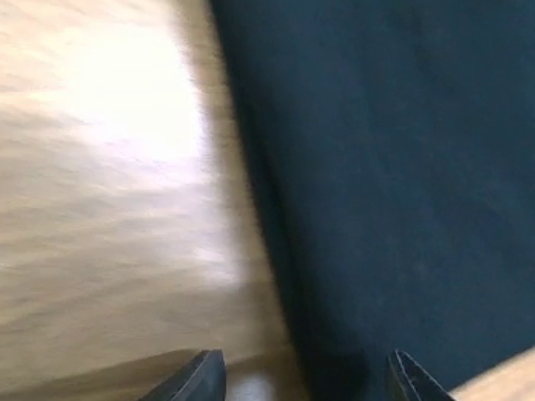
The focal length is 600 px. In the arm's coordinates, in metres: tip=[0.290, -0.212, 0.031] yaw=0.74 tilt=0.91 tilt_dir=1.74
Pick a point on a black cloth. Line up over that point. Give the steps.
Black cloth: at (488, 106)
Going straight down, the gripper lands at: (267, 349)
Error right in the picture ≈ 0.075 m
Error up in the picture ≈ 0.069 m
Picture right, in the arm's axes = (cos(yaw), sin(yaw)) = (cos(0.74), sin(0.74)) = (0.738, 0.674)
Picture up, in the arm's axes = (-sin(yaw), cos(yaw)) = (-0.674, 0.738)
Move = error right × picture right + error up × picture up = 0.075 × (0.738, 0.674) + 0.069 × (-0.674, 0.738) = (0.009, 0.101) m
New position = tip + move = (0.290, -0.212) + (0.009, 0.101) = (0.299, -0.111) m
Distance to move = √(0.009² + 0.101²) = 0.101 m
Lined up before moving (within 0.02 m)? 0.101 ≥ 0.02, so no
